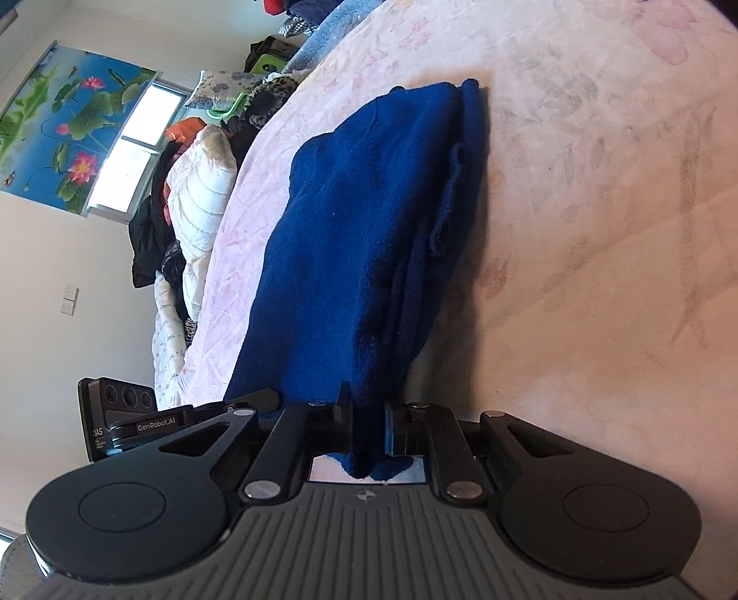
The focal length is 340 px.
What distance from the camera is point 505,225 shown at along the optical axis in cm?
15.8

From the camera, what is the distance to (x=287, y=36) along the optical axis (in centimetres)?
122.7

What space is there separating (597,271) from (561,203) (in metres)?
0.038

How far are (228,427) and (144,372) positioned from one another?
2.225 metres

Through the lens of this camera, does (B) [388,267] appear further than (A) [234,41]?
No

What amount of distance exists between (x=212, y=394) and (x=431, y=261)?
1.496 feet

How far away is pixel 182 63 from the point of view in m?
1.857

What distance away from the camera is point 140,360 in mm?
1803

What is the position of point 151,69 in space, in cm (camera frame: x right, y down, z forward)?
(-159.5, -179.0, 171.3)

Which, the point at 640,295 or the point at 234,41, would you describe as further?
the point at 234,41

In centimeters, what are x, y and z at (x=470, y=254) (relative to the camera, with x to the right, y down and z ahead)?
(5.4, -2.8, 17.1)

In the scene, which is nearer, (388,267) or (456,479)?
(456,479)

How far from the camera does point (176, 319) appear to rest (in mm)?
981

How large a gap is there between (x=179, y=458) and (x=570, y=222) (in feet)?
0.537

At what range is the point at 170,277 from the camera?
1.018 meters

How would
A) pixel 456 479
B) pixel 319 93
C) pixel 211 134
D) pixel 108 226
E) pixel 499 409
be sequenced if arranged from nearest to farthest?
1. pixel 456 479
2. pixel 499 409
3. pixel 319 93
4. pixel 211 134
5. pixel 108 226

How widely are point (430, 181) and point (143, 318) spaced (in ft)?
7.202

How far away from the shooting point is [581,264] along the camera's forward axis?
123 millimetres

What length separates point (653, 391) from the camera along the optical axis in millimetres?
88

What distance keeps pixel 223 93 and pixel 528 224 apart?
7.562ft

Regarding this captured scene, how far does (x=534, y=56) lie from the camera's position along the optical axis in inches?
6.11

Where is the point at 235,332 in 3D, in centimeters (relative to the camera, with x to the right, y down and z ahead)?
(-18.4, 3.3, 46.4)

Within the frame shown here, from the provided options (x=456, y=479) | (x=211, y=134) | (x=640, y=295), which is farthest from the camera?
(x=211, y=134)
